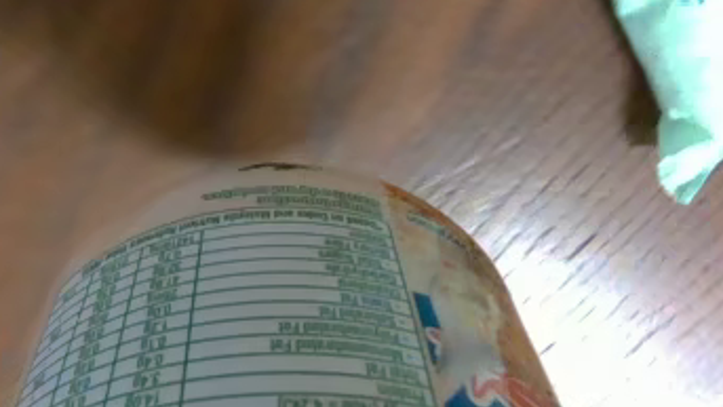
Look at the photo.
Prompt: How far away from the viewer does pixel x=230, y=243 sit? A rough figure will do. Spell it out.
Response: Seventy-seven millimetres.

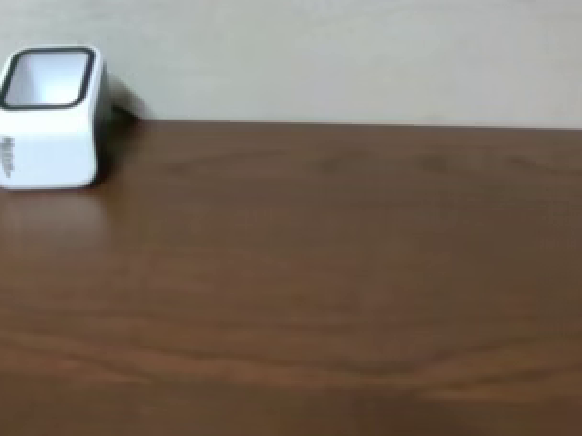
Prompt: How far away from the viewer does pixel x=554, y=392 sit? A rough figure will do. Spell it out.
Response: Three hundred twenty-one millimetres.

